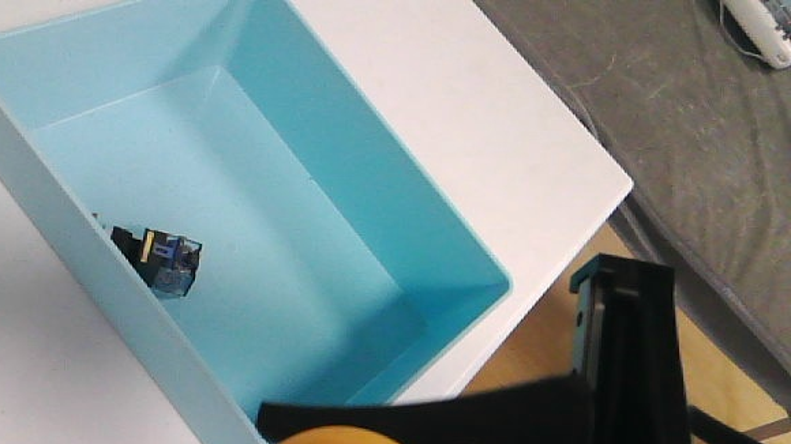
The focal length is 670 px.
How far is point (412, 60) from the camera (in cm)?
71.3
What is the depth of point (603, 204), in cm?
77.1
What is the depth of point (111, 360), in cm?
45.3
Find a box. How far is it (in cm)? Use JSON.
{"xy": [205, 121], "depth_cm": 55.1}
